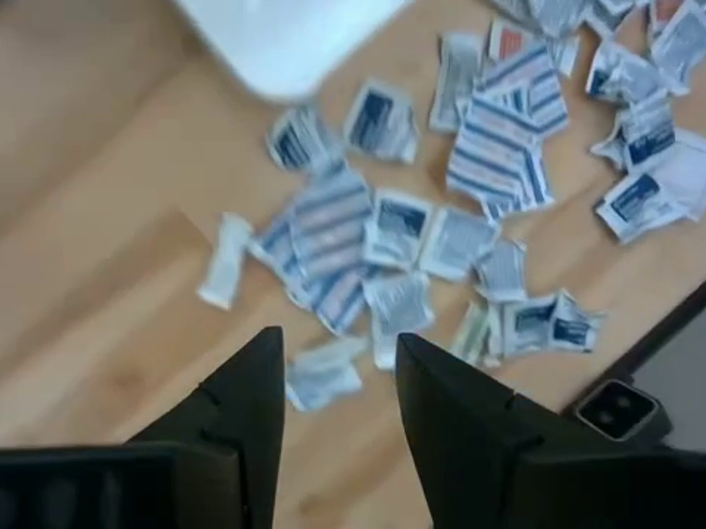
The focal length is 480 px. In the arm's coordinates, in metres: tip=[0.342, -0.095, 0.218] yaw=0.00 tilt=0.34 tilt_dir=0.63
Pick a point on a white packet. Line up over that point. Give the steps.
White packet: pixel (221, 284)
Where the gripper would land: (233, 252)
Offset right in the picture ~ -0.008 m
Offset up in the picture ~ -0.020 m
Picture right, in the arm's axes = (cos(yaw), sin(yaw)) = (cos(0.00), sin(0.00)) = (1.000, 0.000)
Picture up, in the arm's axes = (-sin(yaw), cos(yaw)) = (0.000, 1.000)
Move = offset right * picture right + offset up * picture up = -0.008 * (1.000, 0.000) + (-0.020) * (0.000, 1.000) = (-0.008, -0.020) m
Goal = tip + move = (0.342, -0.095) + (-0.008, -0.020) = (0.334, -0.115) m
Length of the move = sqrt((-0.008)**2 + (-0.020)**2) = 0.022 m
Lined up before the move (within 0.02 m)? 0.022 >= 0.02, so no
